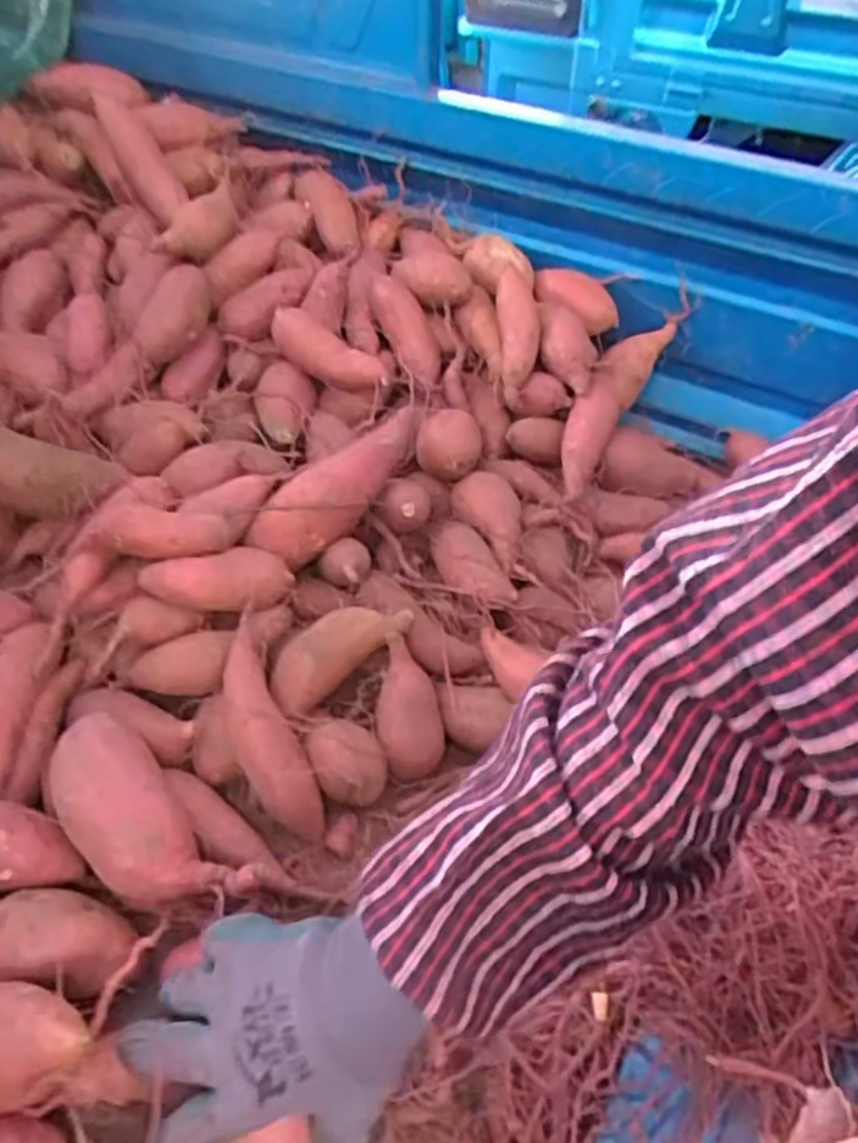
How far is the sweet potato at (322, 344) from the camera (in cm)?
72.6
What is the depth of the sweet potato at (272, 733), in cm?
55.7
